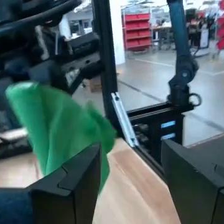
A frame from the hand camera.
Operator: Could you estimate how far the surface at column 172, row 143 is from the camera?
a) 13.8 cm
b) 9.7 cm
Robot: b
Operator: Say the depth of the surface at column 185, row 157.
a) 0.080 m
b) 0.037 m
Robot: a
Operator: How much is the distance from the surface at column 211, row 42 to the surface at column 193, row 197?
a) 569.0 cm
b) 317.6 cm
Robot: a
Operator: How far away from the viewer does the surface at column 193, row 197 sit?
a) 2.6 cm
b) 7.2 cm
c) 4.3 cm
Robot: b
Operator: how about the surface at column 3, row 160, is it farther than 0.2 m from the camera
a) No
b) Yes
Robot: b
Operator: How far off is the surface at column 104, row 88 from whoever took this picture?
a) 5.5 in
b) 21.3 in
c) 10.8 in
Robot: b
